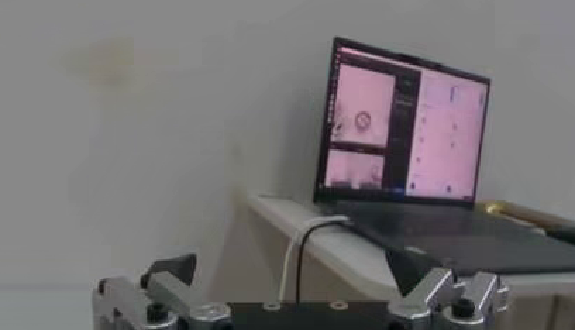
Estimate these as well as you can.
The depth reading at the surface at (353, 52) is 714 mm.
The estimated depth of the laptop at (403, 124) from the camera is 779 mm.
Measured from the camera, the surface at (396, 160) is 779 mm away.
